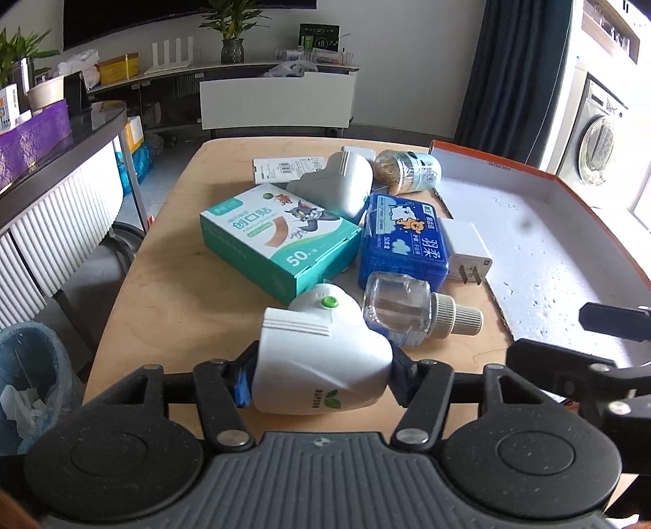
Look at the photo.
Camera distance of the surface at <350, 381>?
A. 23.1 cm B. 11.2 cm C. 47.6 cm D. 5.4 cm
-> B.
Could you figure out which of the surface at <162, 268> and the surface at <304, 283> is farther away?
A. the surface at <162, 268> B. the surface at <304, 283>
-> A.
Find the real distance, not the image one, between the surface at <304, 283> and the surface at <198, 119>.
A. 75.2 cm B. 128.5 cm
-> B.
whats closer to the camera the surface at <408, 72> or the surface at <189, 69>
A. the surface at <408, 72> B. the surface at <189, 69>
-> B.
